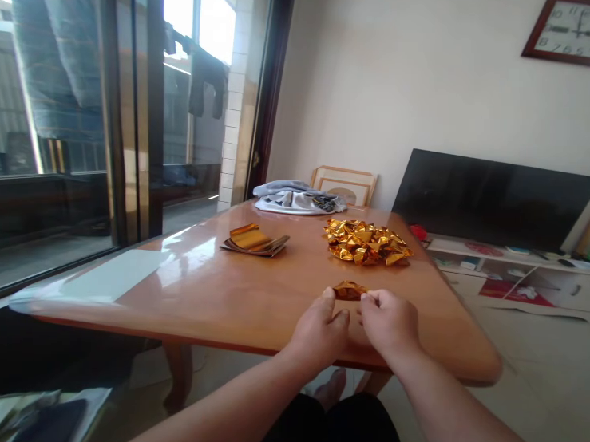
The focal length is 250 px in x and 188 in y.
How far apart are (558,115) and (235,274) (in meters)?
2.133

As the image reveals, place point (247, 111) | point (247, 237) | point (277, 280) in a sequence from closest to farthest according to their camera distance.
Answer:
point (277, 280) < point (247, 237) < point (247, 111)

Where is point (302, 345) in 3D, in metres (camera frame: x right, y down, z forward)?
(0.012, 0.193, 0.314)

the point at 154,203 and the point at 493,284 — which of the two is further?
the point at 493,284

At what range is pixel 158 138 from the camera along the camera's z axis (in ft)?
3.044

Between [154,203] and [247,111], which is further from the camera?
[247,111]

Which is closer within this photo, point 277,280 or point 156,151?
point 277,280

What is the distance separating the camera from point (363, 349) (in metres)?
0.430

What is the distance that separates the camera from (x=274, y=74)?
146.4cm

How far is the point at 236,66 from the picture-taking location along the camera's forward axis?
1541mm

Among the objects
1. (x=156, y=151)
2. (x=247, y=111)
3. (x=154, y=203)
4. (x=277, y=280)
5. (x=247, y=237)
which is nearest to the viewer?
(x=277, y=280)

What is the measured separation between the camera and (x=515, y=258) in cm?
144.0

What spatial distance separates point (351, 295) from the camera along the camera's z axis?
1.418 ft

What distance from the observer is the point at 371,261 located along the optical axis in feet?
2.291

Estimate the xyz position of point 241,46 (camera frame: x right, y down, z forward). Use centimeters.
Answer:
(-27.9, -124.8, 137.8)

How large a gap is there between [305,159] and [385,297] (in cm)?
169.6

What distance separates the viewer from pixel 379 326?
0.335 meters

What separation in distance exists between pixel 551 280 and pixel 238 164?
97.92 inches

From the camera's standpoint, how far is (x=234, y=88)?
1592mm

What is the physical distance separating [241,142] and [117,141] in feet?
2.771

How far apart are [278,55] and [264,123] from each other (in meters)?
0.482

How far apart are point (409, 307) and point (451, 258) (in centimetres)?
162.8

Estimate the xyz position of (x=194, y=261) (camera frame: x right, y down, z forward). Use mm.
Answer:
(-232, 128, 679)
